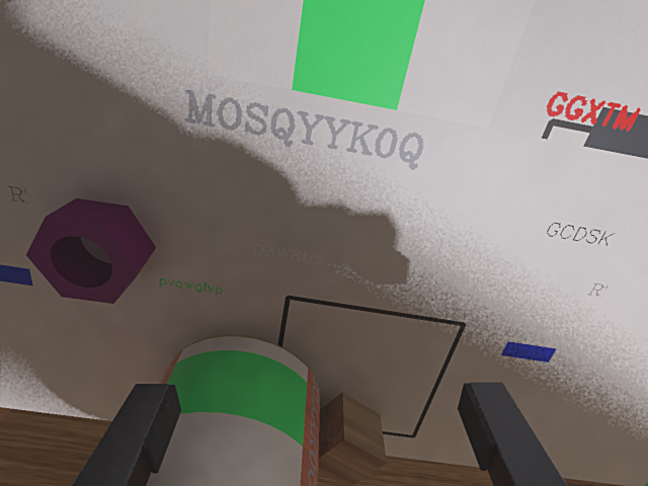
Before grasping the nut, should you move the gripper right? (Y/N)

N

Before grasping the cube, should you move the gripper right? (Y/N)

Y

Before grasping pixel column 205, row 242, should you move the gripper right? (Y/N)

N

